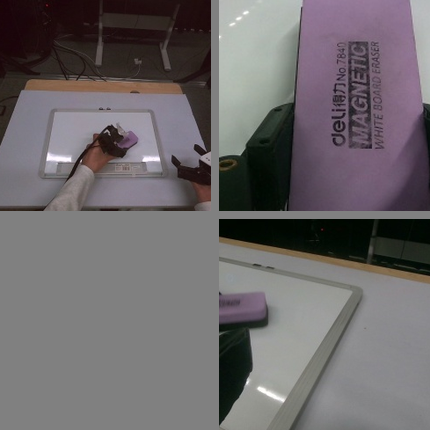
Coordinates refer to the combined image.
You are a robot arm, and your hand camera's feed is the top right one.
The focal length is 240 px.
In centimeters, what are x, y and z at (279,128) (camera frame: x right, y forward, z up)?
(-1.4, 7.6, -0.7)

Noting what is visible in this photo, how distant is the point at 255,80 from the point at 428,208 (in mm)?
104

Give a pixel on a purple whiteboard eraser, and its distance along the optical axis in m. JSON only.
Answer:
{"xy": [359, 118], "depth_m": 0.084}

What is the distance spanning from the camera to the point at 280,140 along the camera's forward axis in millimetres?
73

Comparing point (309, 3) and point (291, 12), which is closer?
point (309, 3)

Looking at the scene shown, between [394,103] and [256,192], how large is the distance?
0.055 meters

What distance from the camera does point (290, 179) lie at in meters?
0.080

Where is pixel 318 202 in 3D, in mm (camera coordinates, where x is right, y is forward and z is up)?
(-2, 75, -31)

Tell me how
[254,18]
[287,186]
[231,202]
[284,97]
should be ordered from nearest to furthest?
1. [231,202]
2. [287,186]
3. [284,97]
4. [254,18]

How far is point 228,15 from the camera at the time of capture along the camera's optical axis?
5.92 inches

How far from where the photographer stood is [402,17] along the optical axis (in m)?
0.099

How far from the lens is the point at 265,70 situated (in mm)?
135

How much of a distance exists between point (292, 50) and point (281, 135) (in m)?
0.077

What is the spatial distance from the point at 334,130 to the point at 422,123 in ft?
0.104

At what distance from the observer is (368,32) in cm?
9.7

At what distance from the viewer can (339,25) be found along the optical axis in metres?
0.099

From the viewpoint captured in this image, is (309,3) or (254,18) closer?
(309,3)

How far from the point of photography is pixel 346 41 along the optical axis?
96mm
